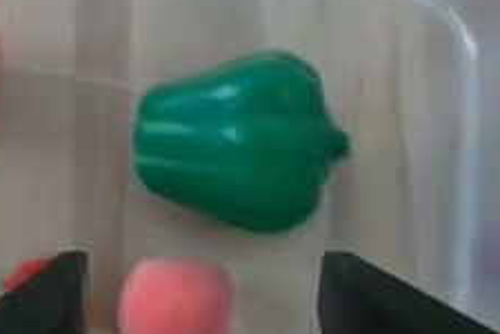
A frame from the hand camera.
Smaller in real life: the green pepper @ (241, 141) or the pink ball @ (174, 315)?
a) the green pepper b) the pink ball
b
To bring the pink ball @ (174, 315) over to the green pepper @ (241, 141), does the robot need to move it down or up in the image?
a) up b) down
a
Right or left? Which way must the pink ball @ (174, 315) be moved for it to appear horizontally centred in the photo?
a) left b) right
b
